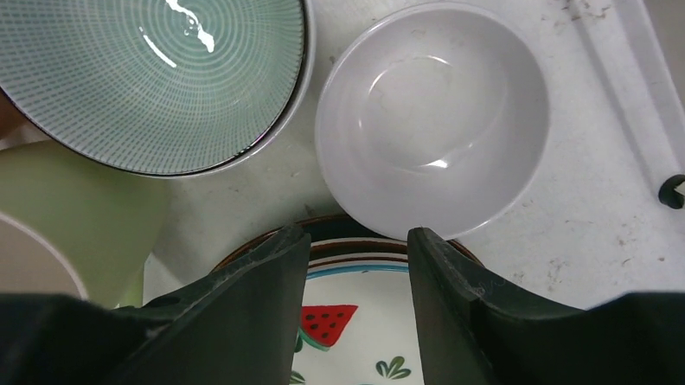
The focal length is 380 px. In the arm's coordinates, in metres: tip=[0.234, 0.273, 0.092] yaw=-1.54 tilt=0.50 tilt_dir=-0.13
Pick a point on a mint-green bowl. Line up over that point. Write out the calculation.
Mint-green bowl: pixel (154, 65)
Spot straight below the gripper: (350, 192)
Gap right in the picture ≈ -0.090 m
Gap up in the picture ≈ 0.060 m
Picture right, in the arm's axes = (cos(yaw), sin(yaw)) = (cos(-1.54), sin(-1.54)) = (0.031, -1.000)
Picture up, in the arm's axes = (-sin(yaw), cos(yaw)) = (1.000, 0.031)
Move = gap right * picture right + gap up * picture up = -0.090 * (0.031, -1.000) + 0.060 * (1.000, 0.031) = (0.057, 0.092) m
Goal = tip + move = (0.234, 0.273) + (0.057, 0.092) = (0.291, 0.365) m
Length of the move = sqrt(0.057^2 + 0.092^2) = 0.108 m
Lined up already (within 0.02 m)? 0.108 >= 0.02, so no
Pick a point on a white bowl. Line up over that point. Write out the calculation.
White bowl: pixel (434, 116)
Spot straight below the gripper: (350, 192)
Gap right in the picture ≈ 0.052 m
Gap up in the picture ≈ 0.029 m
Picture right, in the arm's axes = (cos(yaw), sin(yaw)) = (cos(-1.54), sin(-1.54)) = (0.031, -1.000)
Picture up, in the arm's axes = (-sin(yaw), cos(yaw)) = (1.000, 0.031)
Move = gap right * picture right + gap up * picture up = 0.052 * (0.031, -1.000) + 0.029 * (1.000, 0.031) = (0.031, -0.051) m
Goal = tip + move = (0.234, 0.273) + (0.031, -0.051) = (0.265, 0.222) m
Length of the move = sqrt(0.031^2 + (-0.051)^2) = 0.060 m
Lined up already (within 0.02 m)? 0.060 >= 0.02, so no
